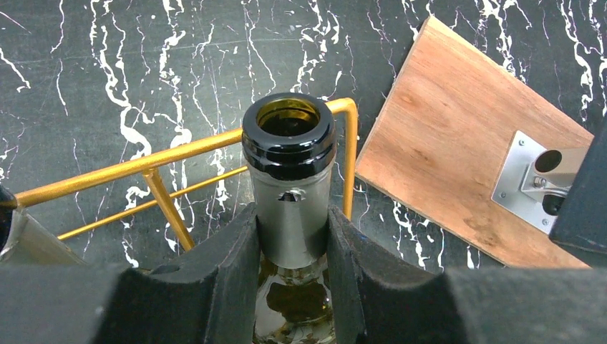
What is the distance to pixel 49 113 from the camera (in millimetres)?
283

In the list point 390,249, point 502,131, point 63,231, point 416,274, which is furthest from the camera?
point 502,131

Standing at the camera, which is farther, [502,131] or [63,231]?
[502,131]

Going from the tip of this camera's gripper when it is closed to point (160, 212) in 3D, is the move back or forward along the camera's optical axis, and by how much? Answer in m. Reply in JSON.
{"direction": "forward", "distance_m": 0.150}

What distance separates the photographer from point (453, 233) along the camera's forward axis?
0.369 metres

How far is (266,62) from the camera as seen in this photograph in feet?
1.099

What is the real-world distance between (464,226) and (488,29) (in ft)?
0.872

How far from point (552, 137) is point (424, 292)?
489 mm

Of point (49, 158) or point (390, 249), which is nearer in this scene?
point (49, 158)

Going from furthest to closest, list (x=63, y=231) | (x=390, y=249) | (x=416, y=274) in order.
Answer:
(x=390, y=249) > (x=63, y=231) > (x=416, y=274)

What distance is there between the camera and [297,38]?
0.345m

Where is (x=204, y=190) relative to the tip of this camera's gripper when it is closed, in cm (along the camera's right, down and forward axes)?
(-9.1, -0.2, 16.1)

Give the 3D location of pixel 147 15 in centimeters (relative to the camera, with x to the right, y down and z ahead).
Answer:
(-15.2, -16.1, 31.0)

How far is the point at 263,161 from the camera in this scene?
0.090 meters

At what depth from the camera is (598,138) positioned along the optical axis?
0.277 ft

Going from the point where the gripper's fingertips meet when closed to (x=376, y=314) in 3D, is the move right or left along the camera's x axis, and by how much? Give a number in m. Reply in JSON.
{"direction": "right", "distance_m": 0.017}

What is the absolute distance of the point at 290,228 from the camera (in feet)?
0.369

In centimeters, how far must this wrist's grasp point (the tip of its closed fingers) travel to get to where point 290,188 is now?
5.4

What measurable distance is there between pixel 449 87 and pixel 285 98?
342 millimetres

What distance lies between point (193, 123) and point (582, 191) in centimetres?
29.9

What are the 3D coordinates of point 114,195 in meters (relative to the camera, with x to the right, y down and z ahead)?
(-0.174, 0.019, 0.291)

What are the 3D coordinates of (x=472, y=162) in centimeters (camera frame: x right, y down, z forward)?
(21.3, -1.5, 37.4)

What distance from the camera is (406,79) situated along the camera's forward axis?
36.0 centimetres

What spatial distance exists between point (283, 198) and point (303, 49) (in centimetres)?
28.7

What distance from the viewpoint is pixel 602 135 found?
0.084 meters

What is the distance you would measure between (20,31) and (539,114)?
590 mm
